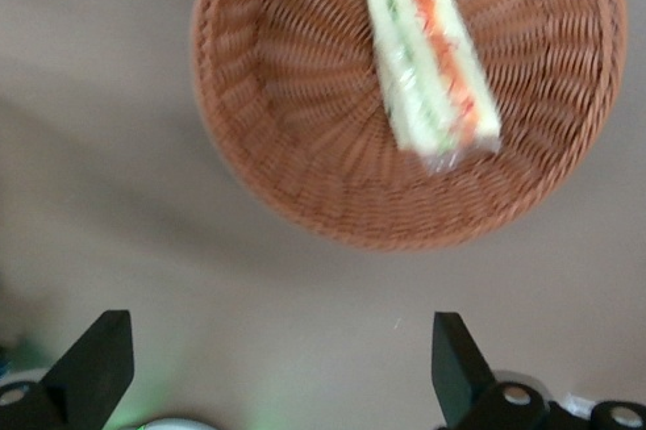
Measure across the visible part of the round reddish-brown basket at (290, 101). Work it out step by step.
Actual span ≈ 28.9 cm
Opposite edges: (194, 41), (625, 41)
Span in the image = 625 - 194 = 431 px
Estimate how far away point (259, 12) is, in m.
0.39
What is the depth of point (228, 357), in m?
0.57
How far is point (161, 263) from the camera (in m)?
0.52
